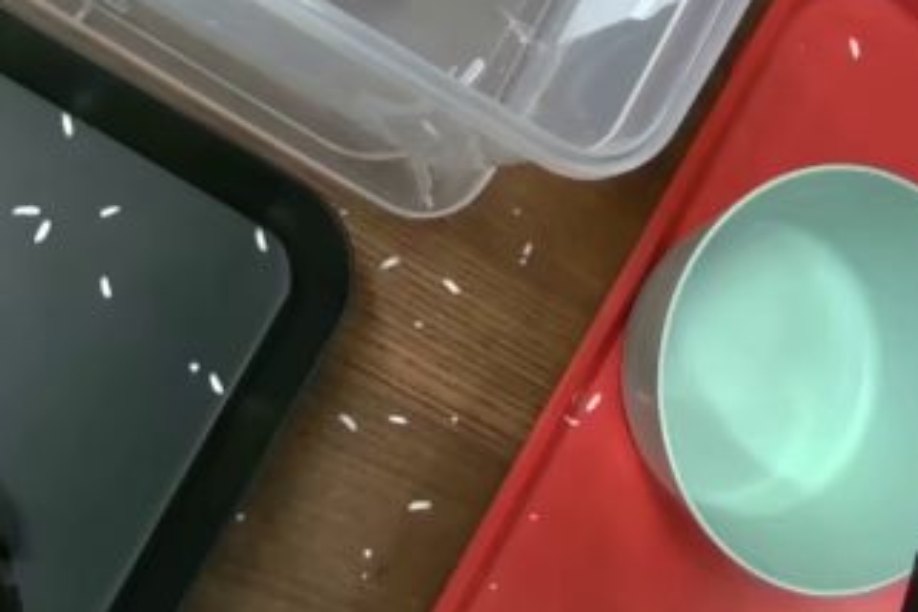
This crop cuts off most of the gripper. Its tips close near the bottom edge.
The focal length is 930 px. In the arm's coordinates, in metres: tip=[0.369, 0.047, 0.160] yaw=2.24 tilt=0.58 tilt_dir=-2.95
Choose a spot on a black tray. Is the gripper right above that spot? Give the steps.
Black tray: pixel (104, 470)
Going straight down, the gripper lands at: (280, 417)
Gap right in the image ≈ -0.044 m
Gap up in the image ≈ -0.015 m
Image right, in the arm's axes = (cos(yaw), sin(yaw)) = (cos(2.24), sin(2.24)) = (-0.620, 0.784)
Image up, in the arm's axes = (-sin(yaw), cos(yaw)) = (-0.784, -0.620)
Move = gap right * image right + gap up * image up = -0.044 * (-0.620, 0.784) + (-0.015) * (-0.784, -0.620) = (0.039, -0.025) m
Target = tip + move = (0.369, 0.047) + (0.039, -0.025) = (0.408, 0.022) m
Distance to move = sqrt(0.039^2 + (-0.025)^2) = 0.046 m
Lined up (within 0.02 m)? 0.046 >= 0.02, so no
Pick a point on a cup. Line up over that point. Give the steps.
Cup: pixel (816, 347)
Going straight down, the gripper lands at: (280, 417)
Gap right in the image ≈ 0.177 m
Gap up in the image ≈ 0.017 m
Image right, in the arm's axes = (cos(yaw), sin(yaw)) = (cos(2.24), sin(2.24)) = (-0.620, 0.784)
Image up, in the arm's axes = (-sin(yaw), cos(yaw)) = (-0.784, -0.620)
Move = gap right * image right + gap up * image up = 0.177 * (-0.620, 0.784) + 0.017 * (-0.784, -0.620) = (-0.123, 0.128) m
Target = tip + move = (0.369, 0.047) + (-0.123, 0.128) = (0.246, 0.175) m
Distance to move = sqrt((-0.123)^2 + 0.128^2) = 0.178 m
Lined up before moving (within 0.02 m)? 0.178 >= 0.02, so no
